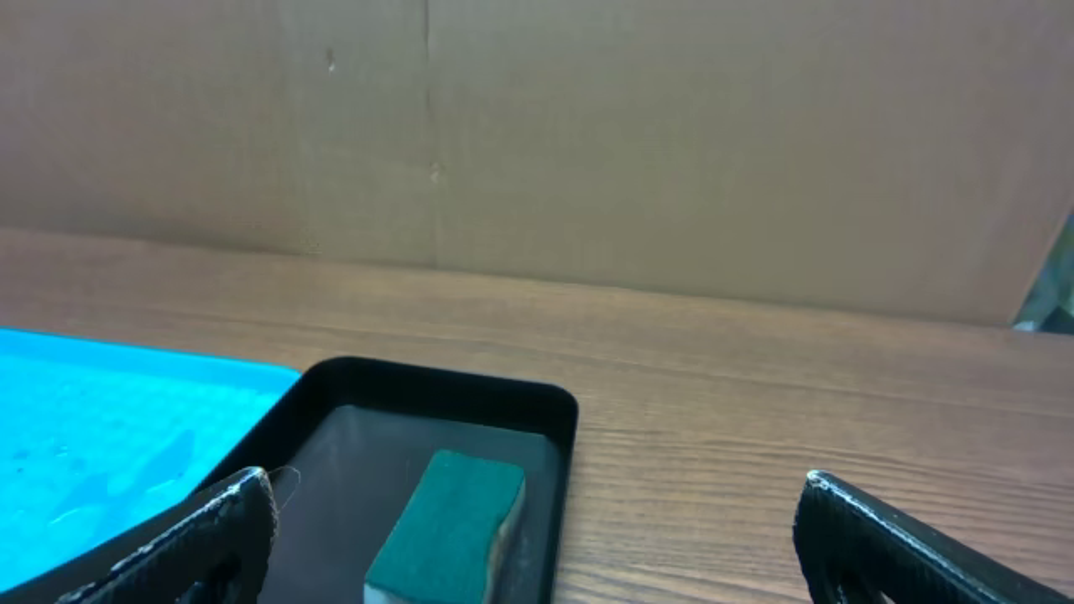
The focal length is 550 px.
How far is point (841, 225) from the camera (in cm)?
57.9
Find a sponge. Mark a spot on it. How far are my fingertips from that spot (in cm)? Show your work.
Where the fingertips would meet: pixel (531, 499), depth ≈ 9.5 cm
Sponge: pixel (438, 561), depth ≈ 25.5 cm
Forward = object depth - fingertip depth = 25.5 - 9.5 = 16.0 cm
Right of the fingertips ≈ -4.4 cm
Down from the fingertips ≈ 8.8 cm
Total distance = √(forward² + right² + down²) = √(16.0² + (-4.4)² + 8.8²) = 18.8 cm
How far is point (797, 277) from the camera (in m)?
0.612
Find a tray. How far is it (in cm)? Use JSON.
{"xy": [356, 428], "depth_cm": 38.0}
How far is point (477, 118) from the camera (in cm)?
56.7
